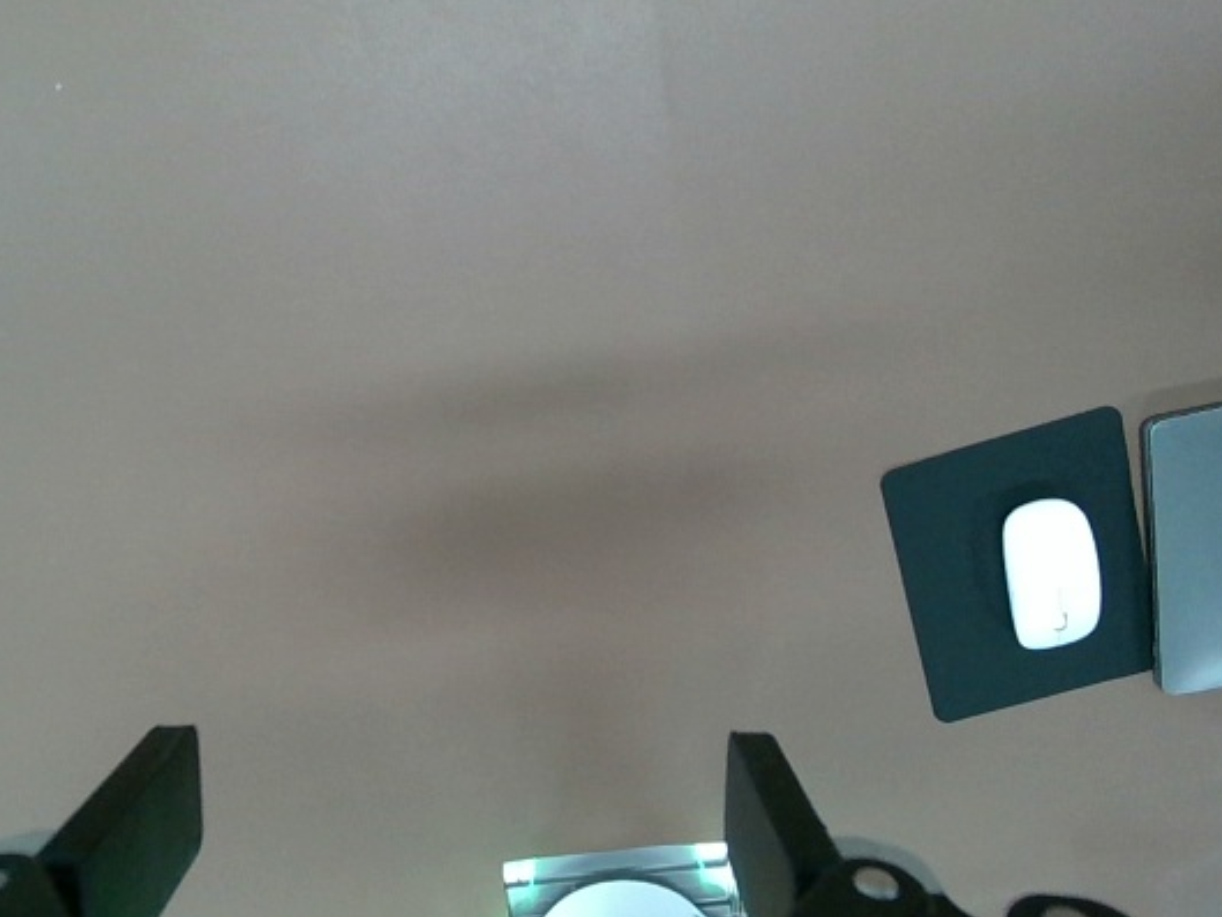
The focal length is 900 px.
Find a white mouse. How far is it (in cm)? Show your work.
Location: (1052, 562)
Edges: (1008, 579), (1098, 566)
Size in the image = √((1098 - 1008)² + (579 - 566)²) = 91 px
Real size ≈ 5.9 cm
Depth = focal length × real size / size in the image = 900 × 5.9 / 91 = 58.4 cm
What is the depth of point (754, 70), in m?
0.537
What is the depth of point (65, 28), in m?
0.542
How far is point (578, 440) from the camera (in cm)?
60.1
